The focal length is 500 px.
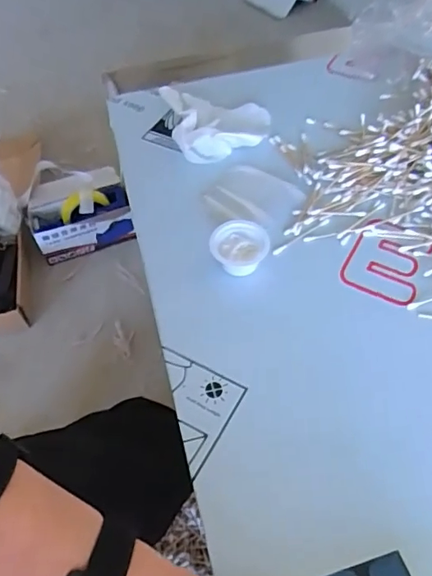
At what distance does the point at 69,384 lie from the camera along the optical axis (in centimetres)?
92.1

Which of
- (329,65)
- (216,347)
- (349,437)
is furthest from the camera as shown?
(329,65)

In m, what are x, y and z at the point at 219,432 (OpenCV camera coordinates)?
(0.003, 0.113, 0.385)

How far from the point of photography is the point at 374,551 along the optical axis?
0.332 m

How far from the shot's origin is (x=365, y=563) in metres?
0.328

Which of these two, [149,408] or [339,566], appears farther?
[149,408]

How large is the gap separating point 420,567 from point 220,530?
0.134m

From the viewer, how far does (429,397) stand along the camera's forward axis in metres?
0.395

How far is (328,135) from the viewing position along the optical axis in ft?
1.903

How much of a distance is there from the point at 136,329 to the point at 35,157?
0.660 m

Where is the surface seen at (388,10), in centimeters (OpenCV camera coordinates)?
(18.9, -30.4, 54.8)

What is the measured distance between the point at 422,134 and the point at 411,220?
0.321 ft

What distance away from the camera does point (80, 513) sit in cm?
27.3

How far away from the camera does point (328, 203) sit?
0.509 metres

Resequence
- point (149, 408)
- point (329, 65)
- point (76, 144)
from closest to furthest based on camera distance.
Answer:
point (149, 408), point (329, 65), point (76, 144)

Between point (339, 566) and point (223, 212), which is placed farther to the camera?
point (223, 212)

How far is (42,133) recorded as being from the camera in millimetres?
1341

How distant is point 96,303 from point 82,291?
0.142ft

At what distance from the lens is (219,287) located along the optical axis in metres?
0.466

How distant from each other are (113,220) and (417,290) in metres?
0.726

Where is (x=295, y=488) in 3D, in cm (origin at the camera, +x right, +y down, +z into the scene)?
(5.8, 14.7, 36.2)

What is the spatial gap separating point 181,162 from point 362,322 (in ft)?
0.909

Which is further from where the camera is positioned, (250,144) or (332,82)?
(332,82)
